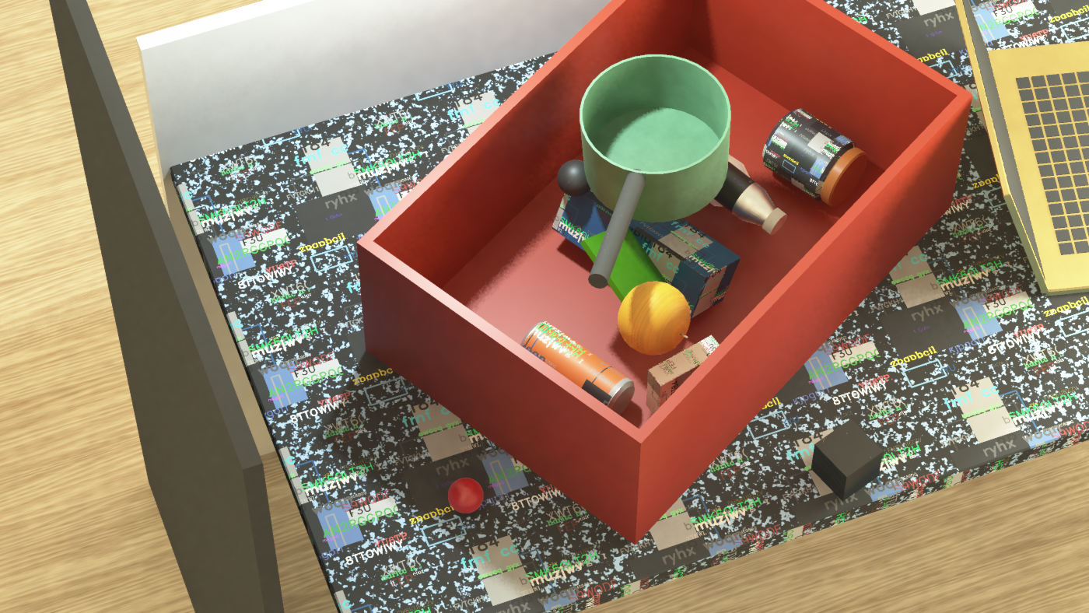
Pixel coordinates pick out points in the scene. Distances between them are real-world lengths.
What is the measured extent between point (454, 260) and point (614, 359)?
22.2 cm

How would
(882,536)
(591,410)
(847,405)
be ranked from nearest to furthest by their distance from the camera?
(591,410) → (847,405) → (882,536)

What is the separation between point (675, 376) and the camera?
3.467 meters

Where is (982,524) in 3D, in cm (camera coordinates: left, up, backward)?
(-60.5, -30.1, -427.4)

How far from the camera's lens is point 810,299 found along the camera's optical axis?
3450mm

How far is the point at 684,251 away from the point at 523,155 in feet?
0.725

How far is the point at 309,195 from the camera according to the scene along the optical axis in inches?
145.59

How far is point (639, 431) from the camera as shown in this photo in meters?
3.262

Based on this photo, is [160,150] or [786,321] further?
[160,150]

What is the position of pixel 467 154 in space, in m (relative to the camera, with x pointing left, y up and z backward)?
(0.087, 0.170, -3.467)

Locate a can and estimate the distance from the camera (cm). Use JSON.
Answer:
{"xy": [579, 366], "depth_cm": 350.1}

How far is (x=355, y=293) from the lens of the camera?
11.879 ft

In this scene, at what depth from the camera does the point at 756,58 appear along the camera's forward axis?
3.737m

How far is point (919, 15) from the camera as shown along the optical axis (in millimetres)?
3851

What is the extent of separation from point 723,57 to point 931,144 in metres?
0.387

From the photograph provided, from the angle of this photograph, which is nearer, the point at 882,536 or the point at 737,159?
the point at 737,159

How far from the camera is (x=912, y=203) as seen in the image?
355.9 cm

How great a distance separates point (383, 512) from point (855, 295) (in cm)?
60.3
